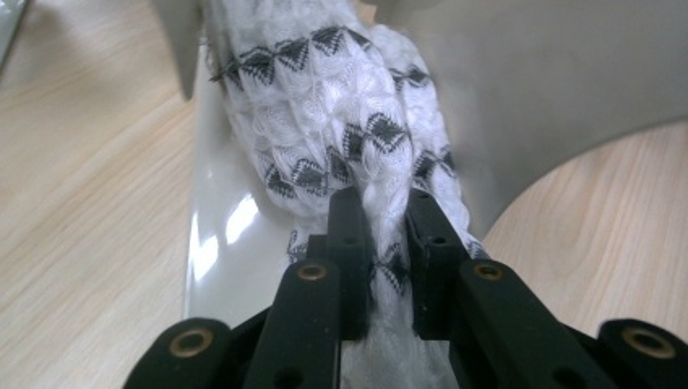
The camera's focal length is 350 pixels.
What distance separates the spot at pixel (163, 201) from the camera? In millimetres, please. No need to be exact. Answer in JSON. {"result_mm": 118}
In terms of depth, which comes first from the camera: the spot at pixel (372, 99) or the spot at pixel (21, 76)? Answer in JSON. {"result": "spot at pixel (372, 99)"}
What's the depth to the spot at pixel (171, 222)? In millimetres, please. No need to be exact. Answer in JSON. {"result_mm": 116}
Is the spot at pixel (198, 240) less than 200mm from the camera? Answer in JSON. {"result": true}
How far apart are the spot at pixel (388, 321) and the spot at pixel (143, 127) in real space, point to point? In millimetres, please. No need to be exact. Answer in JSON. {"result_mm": 109}
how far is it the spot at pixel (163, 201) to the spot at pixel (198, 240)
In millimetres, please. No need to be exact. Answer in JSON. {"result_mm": 18}
